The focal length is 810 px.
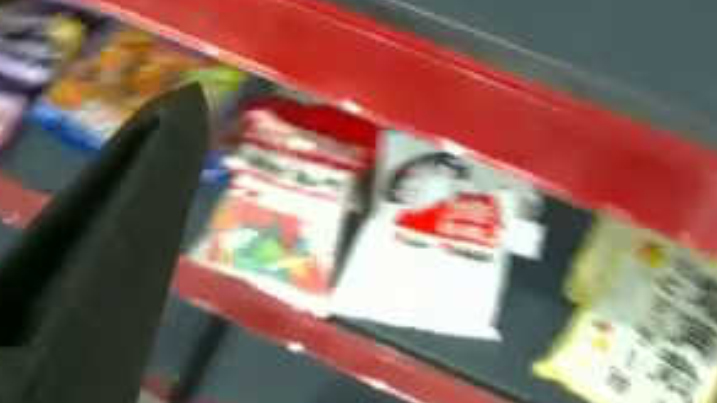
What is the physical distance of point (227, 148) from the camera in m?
0.747

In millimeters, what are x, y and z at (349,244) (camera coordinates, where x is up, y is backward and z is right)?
(-36, -697, -4)

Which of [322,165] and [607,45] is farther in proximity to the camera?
[322,165]

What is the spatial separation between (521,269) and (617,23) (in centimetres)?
42.2

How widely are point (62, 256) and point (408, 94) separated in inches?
8.80

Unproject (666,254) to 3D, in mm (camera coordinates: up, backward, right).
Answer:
(-45, -668, 264)

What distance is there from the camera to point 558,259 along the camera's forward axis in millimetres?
696

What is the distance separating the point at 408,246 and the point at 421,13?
39.7 centimetres

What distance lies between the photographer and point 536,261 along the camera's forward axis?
69.6 centimetres

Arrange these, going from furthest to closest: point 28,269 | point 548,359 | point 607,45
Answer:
1. point 548,359
2. point 607,45
3. point 28,269

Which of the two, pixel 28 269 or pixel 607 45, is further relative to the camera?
pixel 607 45

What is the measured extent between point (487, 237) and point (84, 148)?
37.3cm

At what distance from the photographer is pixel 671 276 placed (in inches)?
26.12

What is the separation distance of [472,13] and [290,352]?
0.858 meters

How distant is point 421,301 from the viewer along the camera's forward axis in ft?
2.196

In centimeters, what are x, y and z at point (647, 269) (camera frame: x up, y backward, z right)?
(-5.7, -66.5, 24.5)

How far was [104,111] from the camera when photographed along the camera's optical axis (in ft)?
2.463

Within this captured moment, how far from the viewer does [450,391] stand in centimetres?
66.7

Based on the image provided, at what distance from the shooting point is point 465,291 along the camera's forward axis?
66.4 centimetres

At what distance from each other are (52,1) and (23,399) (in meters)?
0.837

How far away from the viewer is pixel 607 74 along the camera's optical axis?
0.281m

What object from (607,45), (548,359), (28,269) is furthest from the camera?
(548,359)
